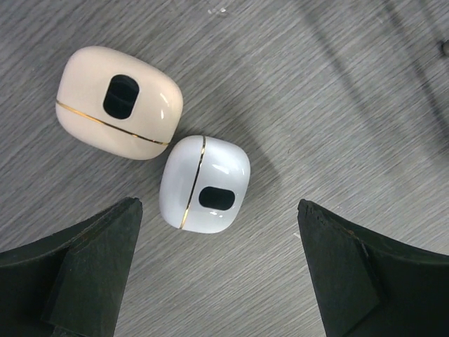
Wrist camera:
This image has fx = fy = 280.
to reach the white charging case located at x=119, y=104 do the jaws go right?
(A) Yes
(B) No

(B)

